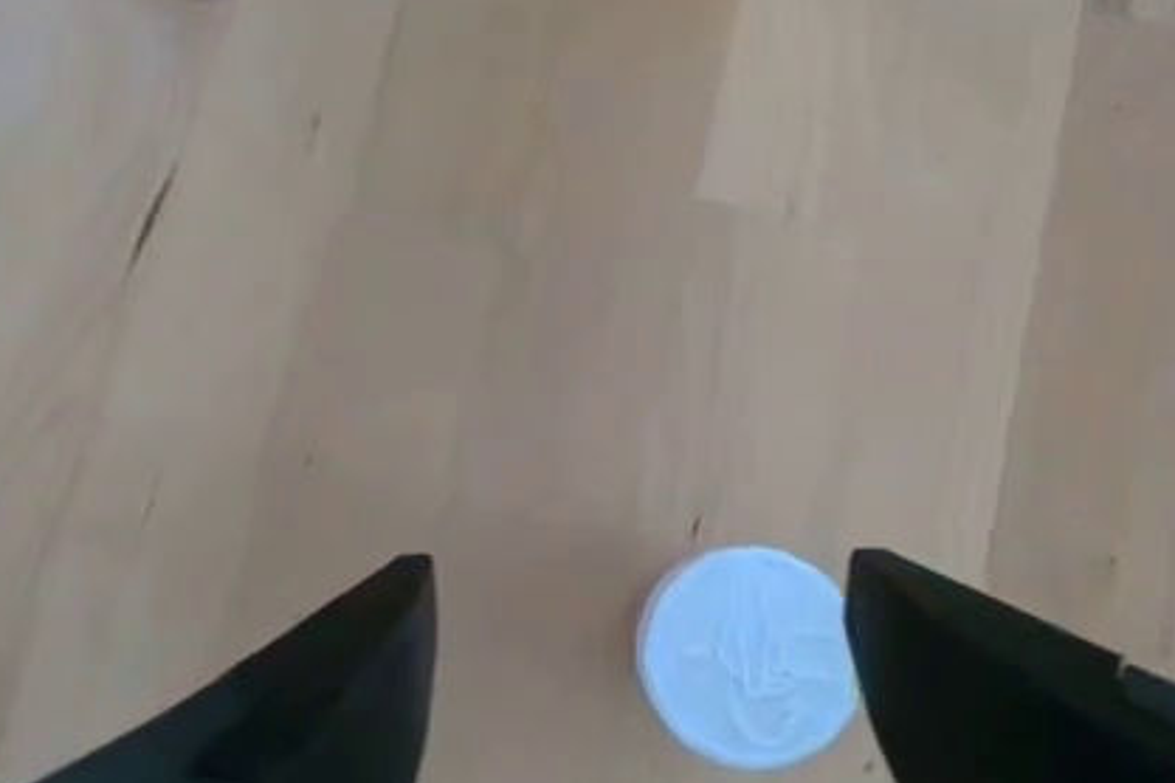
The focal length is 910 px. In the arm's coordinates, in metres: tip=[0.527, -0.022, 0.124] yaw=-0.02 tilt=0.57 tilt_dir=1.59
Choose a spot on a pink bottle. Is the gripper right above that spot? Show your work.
Pink bottle: at (742, 657)
Where the gripper would land: (636, 615)
Gap right in the picture ~ 0.018 m
Gap up in the picture ~ -0.007 m
Picture right, in the arm's axes = (cos(yaw), sin(yaw)) = (cos(-0.02), sin(-0.02)) = (1.000, -0.020)
Picture up, in the arm's axes = (-sin(yaw), cos(yaw)) = (0.020, 1.000)
Move = gap right * picture right + gap up * picture up = 0.018 * (1.000, -0.020) + (-0.007) * (0.020, 1.000) = (0.018, -0.007) m
Target = tip + move = (0.527, -0.022) + (0.018, -0.007) = (0.545, -0.029) m
Distance to move = sqrt(0.018**2 + (-0.007)**2) = 0.019 m
Lined up (within 0.02 m)? 0.019 < 0.02, so yes
